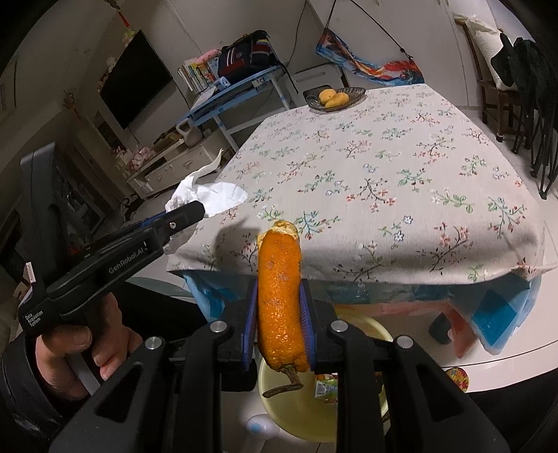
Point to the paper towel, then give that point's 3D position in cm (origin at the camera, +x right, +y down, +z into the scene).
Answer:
(209, 193), at (-6.5, -3.8, 19.4)

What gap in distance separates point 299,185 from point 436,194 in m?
0.170

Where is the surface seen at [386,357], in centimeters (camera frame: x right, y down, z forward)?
(4.0, 4.6, 6.3)

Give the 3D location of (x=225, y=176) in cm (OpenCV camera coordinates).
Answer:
(-10.8, -11.6, 41.1)

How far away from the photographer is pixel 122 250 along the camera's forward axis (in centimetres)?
9.5

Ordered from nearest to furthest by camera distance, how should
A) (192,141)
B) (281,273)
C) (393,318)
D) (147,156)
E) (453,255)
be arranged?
(281,273), (453,255), (393,318), (192,141), (147,156)

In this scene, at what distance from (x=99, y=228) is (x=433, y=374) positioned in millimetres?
5105

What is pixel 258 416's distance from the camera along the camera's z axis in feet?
1.320

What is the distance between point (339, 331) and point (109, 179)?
4.595 m

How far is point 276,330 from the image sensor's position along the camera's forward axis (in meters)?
0.093

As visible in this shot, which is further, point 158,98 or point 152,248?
point 158,98

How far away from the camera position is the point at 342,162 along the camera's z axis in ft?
0.881

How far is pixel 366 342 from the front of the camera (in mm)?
65

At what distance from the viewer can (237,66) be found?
35.69 inches

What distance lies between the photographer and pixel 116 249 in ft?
0.302

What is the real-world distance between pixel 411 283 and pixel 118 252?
231 mm

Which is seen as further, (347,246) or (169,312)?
(169,312)

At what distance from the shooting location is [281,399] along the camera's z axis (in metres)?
0.286
